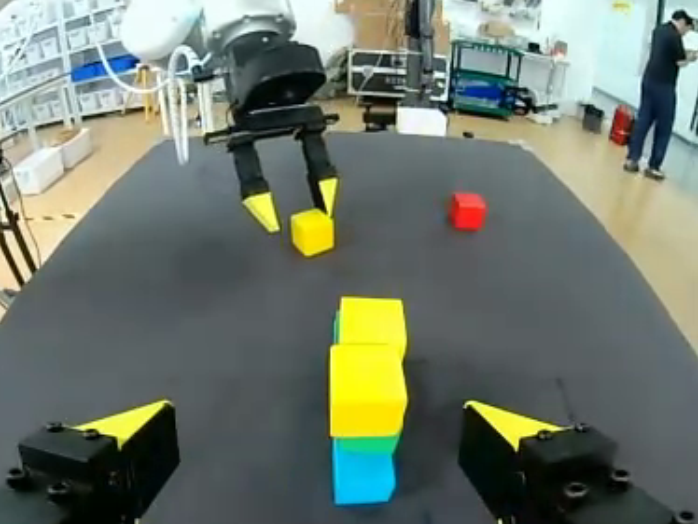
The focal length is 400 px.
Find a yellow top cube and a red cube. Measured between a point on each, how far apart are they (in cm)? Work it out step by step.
Yellow top cube: at (368, 321), depth ~ 18.1 cm
Red cube: at (467, 209), depth ~ 40.3 cm
Gap in the image plane ~ 15.5 cm
Depth gap = 40.3 - 18.1 = 22.2 cm
Straight-line distance = sqrt(gap in the image plane**2 + depth gap**2) = sqrt(15.5**2 + 22.2**2) = 27.1 cm
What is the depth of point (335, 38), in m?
3.63
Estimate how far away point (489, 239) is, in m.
0.40
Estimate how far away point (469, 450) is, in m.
0.10
